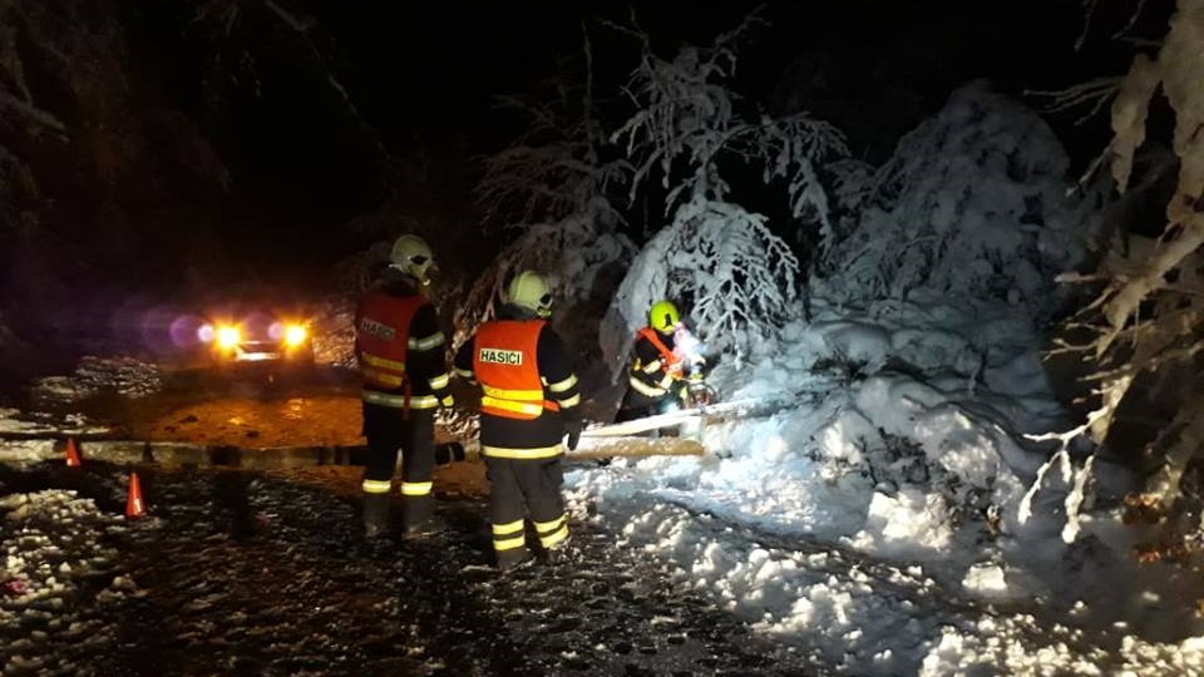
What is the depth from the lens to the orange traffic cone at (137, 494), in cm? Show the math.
Opposite edges: (137, 472), (133, 518)
Actual size parallel to the image plane: about 33.8 cm
Size in the image = sqrt((137 - 133)^2 + (518 - 472)^2) = 46 px
Focal length: about 850 px
Distance from the camera = focal length * actual size / size in the image = 850 * 33.8 / 46 = 624.6 cm
